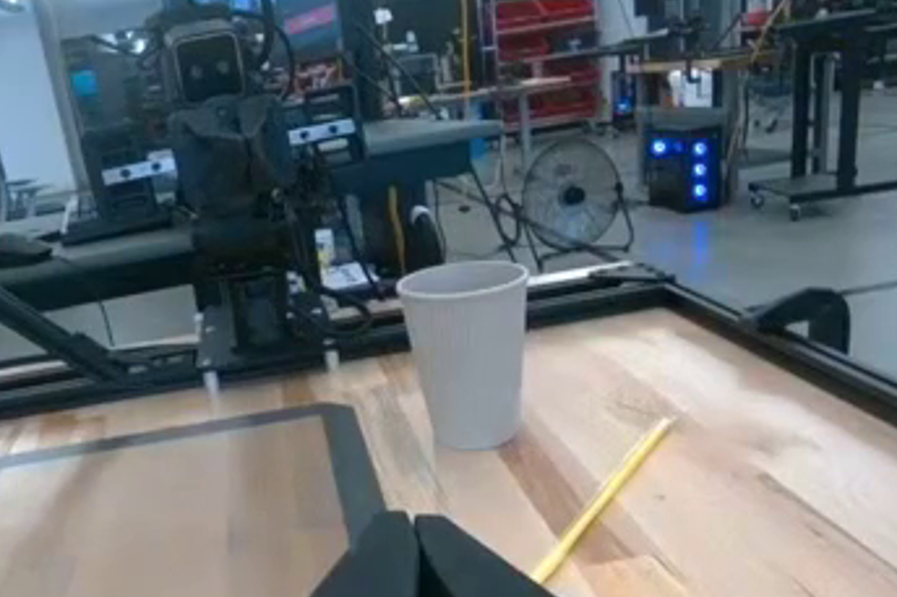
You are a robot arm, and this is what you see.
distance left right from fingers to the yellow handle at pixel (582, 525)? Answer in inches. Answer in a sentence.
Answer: The sideways correction needed to align the end effector with the yellow handle at pixel (582, 525) is 4.7 in to the right.
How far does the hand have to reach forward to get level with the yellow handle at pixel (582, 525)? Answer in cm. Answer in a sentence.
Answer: The forward distance from the fingertips along the gripper's axis to the yellow handle at pixel (582, 525) is 29.8 cm.
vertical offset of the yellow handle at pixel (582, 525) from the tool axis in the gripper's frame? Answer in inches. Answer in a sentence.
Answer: The gripper's vertical error to the yellow handle at pixel (582, 525), expressed in its own frame, is 6.3 in down.
